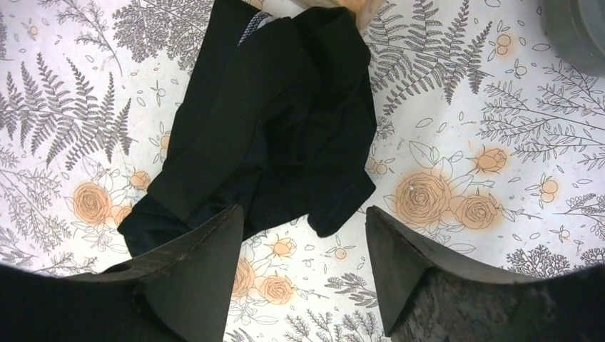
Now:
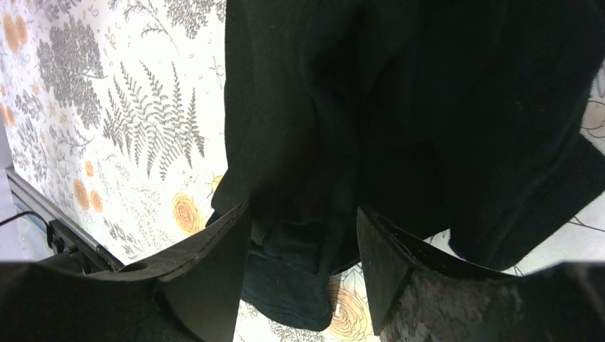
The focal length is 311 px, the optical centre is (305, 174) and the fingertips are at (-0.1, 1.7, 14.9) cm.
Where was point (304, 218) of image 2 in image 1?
[227, 203]
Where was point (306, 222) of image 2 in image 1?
[227, 206]
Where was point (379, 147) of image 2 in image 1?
[277, 166]
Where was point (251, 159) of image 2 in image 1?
[192, 162]
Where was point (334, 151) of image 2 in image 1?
[251, 165]
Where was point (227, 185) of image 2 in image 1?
[162, 180]
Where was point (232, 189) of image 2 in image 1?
[167, 183]
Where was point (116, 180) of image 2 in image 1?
out of view
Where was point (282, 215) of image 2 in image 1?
[208, 200]
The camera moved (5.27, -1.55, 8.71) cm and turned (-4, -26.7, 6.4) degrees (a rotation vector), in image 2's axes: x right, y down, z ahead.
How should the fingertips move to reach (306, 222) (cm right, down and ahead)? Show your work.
Same point in image 1: (227, 206)
Lens distortion: small
Corrected for the turn = (227, 206) rotated by (4, 26.7, -6.4) degrees = (377, 184)
Parallax in x = 377 − 306 = 71 px
Pixels from centre = 377 − 305 = 72 px
Depth = (focal length × move right − pixels from centre × move ahead) / parallax = (311 × 5.27 − 72 × 8.71) / 71 = (1638.97 − 627.12) / 71 = 1011.85 / 71 = 14.3 cm
Right of the camera = (x − centre x) × depth / focal length = (306 − 305) × 14.3 / 311 = 0.0 cm
Down from the camera = (y − centre y) × depth / focal length = (222 − 174) × 14.3 / 311 = 2.2 cm
From the fingertips = (right, down, depth) − fingertips = (0.0, 2.2, 14.3) − (-0.1, 1.7, 14.9) = (0.1, 0.5, -0.6) cm
Is that point where the fingertips would close? yes
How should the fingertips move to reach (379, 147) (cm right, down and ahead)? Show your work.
Same point in image 1: (277, 166)
Lens distortion: small
Corrected for the turn = (277, 166) rotated by (4, 26.7, -6.4) degrees = (426, 137)
Parallax in x = 426 − 379 = 47 px
Pixels from centre = 426 − 305 = 121 px
Depth = (focal length × move right − pixels from centre × move ahead) / parallax = (311 × 5.27 − 121 × 8.71) / 47 = (1638.97 − 1053.91) / 47 = 585.06 / 47 = 12.4 cm
Right of the camera = (x − centre x) × depth / focal length = (379 − 305) × 12.4 / 311 = 3.0 cm
Down from the camera = (y − centre y) × depth / focal length = (147 − 174) × 12.4 / 311 = -1.1 cm
From the fingertips = (right, down, depth) − fingertips = (3.0, -1.1, 12.4) − (-0.1, 1.7, 14.9) = (3.1, -2.8, -2.5) cm
Is that point where the fingertips would close? no
